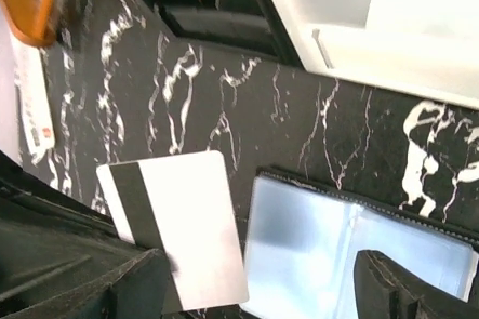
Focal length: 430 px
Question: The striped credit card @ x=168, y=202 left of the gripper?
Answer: Yes

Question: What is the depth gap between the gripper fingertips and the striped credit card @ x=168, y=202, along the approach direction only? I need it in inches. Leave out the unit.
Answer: 1.6

